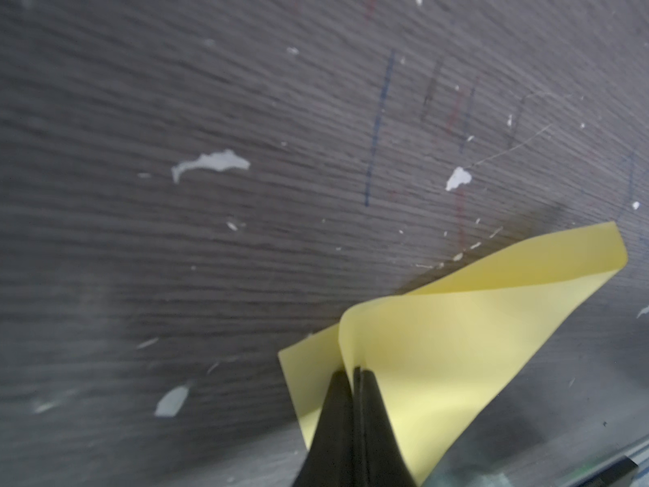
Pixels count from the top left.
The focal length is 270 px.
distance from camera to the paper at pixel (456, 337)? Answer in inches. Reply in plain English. Looks like 4.4 inches.
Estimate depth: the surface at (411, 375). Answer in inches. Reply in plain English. Looks like 4.2 inches.
